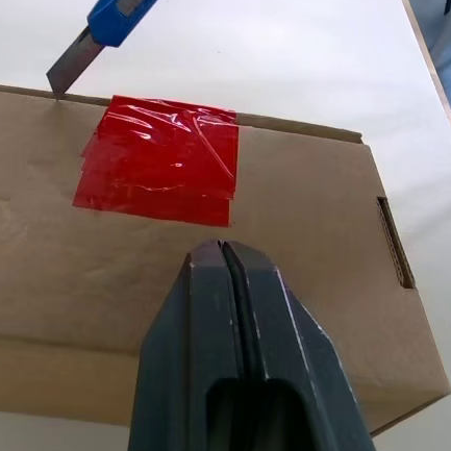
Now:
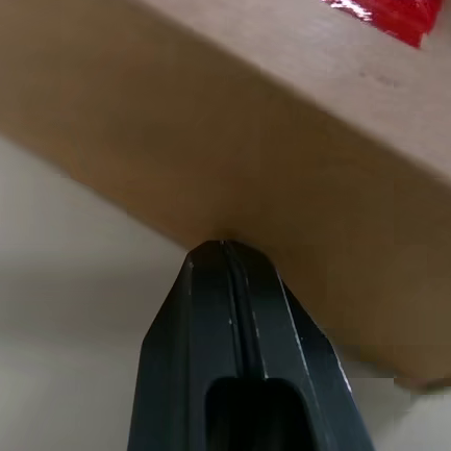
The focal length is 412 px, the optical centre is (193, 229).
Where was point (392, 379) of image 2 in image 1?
out of view
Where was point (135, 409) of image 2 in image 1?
on the gripper
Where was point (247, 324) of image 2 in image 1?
on the gripper
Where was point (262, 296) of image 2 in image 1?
on the gripper
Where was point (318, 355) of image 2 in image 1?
on the gripper
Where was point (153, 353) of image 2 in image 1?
on the gripper
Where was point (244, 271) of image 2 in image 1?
on the gripper
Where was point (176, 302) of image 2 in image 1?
on the gripper
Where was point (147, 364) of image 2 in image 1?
on the gripper
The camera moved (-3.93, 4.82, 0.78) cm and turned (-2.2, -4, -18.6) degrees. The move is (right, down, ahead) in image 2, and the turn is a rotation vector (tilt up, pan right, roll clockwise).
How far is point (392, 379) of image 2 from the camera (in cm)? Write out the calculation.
In image 1: out of view, so can't triangulate
Estimated depth ≈ 10.9 cm
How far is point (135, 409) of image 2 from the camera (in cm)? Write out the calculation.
In image 1: it moves with the camera, so can't triangulate
Estimated depth ≈ 5.7 cm
